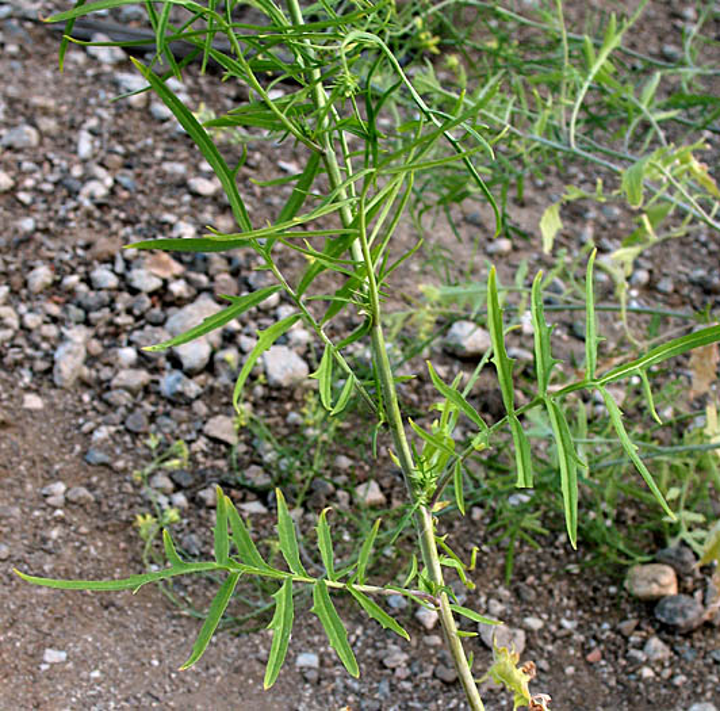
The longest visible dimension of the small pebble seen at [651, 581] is 3.0cm.
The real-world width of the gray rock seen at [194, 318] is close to 3.8cm.
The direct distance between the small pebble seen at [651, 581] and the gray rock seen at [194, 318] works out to 34.4cm.
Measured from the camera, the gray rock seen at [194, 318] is 99.9cm away.
